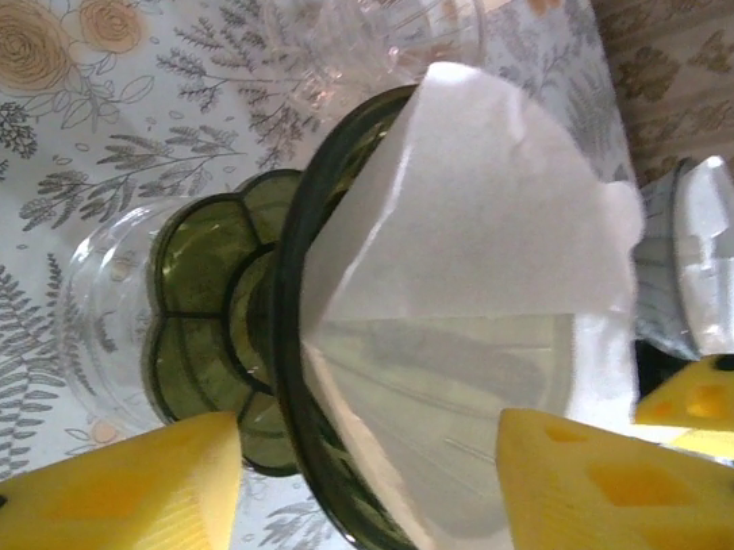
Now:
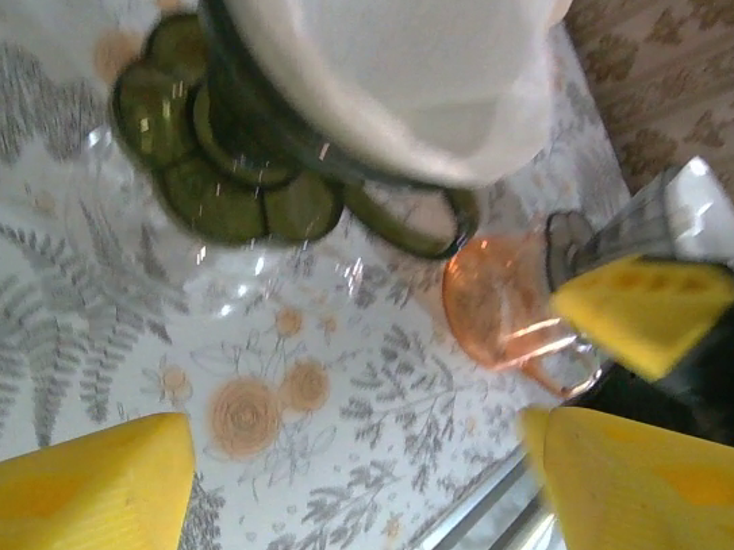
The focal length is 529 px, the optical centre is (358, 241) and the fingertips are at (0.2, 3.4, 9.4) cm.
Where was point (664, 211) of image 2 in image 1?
[672, 232]
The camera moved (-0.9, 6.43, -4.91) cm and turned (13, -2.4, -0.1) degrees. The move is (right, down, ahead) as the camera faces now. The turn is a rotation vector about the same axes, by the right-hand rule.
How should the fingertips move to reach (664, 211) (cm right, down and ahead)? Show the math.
Same point in image 1: (672, 232)
Lens distortion: small
Without the rotation = (672, 232) rotated by (-13, 2.4, 0.1) degrees = (710, 356)
Parallax in y = 356 − 211 = 145 px
Pixels from centre = 356 − 241 = 115 px
Depth = (focal length × move down − pixels from centre × move ahead) / parallax = (529 × 6.43 − 115 × (-4.91)) / 145 = (3401.47 − (-564.65)) / 145 = 3966.12 / 145 = 27.4 cm
Right of the camera ≈ 16.1 cm
Down from the camera ≈ -1.6 cm
Offset = (right, down, depth) − fingertips = (16.1, -1.6, 27.4) − (0.2, 3.4, 9.4) = (15.9, -5.0, 18.0) cm
Between the fingers? no
